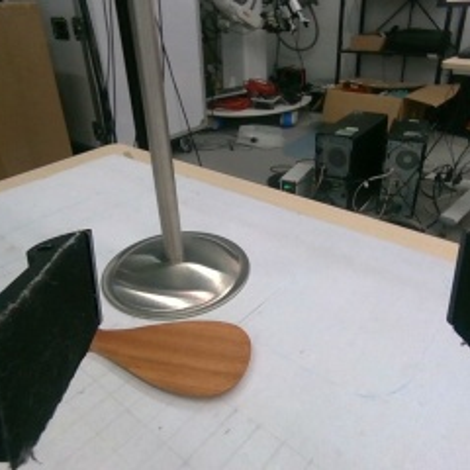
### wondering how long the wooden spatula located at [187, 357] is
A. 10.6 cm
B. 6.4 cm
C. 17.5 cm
A. 10.6 cm

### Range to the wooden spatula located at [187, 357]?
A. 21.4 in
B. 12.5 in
B. 12.5 in

